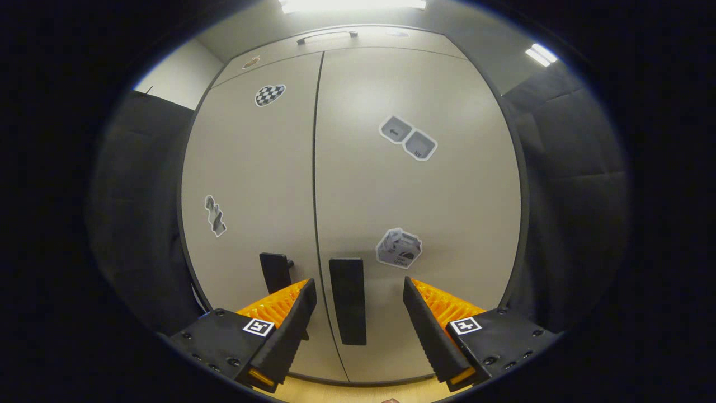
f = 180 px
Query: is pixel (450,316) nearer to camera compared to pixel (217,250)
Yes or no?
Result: yes
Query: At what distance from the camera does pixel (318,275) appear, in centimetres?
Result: about 17.4 cm
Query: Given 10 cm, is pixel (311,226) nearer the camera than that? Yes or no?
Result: no
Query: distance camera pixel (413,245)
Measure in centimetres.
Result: about 16.8 cm
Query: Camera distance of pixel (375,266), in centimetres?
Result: about 17.1 cm
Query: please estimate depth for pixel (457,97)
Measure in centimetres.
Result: about 16.0 cm
